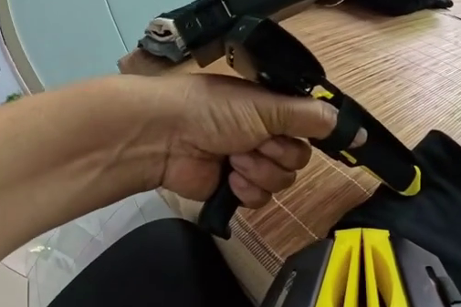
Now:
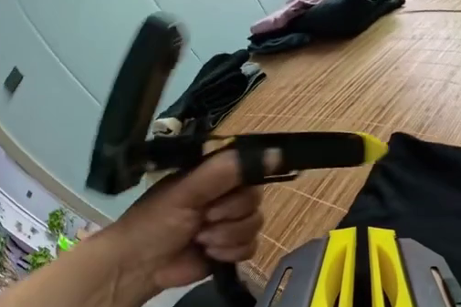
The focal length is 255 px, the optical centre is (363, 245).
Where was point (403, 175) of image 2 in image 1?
[435, 176]
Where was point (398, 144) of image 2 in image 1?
[437, 143]
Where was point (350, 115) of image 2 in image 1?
[382, 90]
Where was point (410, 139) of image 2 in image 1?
[452, 143]
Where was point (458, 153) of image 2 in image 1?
out of view
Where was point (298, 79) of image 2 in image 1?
[327, 32]
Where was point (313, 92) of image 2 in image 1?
[343, 52]
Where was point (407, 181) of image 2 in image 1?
[441, 182]
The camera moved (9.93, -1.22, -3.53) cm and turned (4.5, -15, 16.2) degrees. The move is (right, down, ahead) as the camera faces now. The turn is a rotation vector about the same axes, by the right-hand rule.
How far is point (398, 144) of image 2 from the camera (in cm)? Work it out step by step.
Same point in image 1: (437, 143)
Lens distortion: too large to triangulate
Depth ≈ 35.5 cm
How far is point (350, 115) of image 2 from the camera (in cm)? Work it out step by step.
Same point in image 1: (382, 90)
Lens distortion: too large to triangulate
Depth ≈ 48.2 cm
